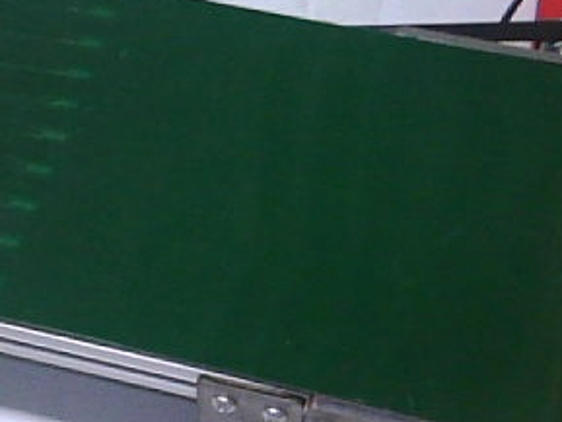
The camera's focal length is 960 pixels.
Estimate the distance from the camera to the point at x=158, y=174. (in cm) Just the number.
32.1
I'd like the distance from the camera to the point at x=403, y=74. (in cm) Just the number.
35.2
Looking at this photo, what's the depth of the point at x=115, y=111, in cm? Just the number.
33.5
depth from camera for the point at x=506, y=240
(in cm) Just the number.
31.3
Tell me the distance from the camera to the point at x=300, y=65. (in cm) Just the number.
35.2
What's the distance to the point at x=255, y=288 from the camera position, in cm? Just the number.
29.7
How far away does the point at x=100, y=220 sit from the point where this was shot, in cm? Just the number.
30.8
